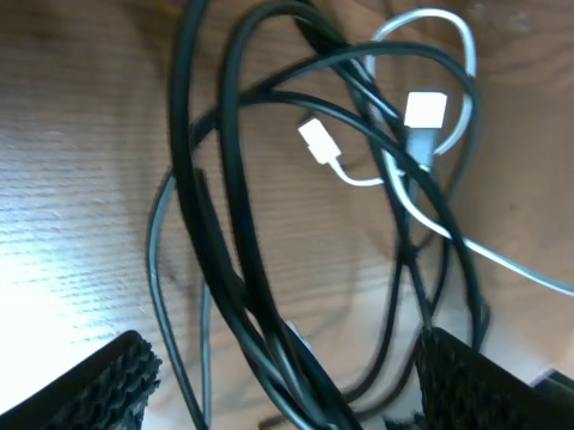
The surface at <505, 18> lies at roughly 0.297 m from the camera.
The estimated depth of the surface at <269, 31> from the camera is 0.190 m.
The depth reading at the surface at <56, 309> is 0.172 m.
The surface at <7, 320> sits 0.162 m from the camera.
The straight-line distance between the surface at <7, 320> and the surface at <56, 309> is 0.018 m.
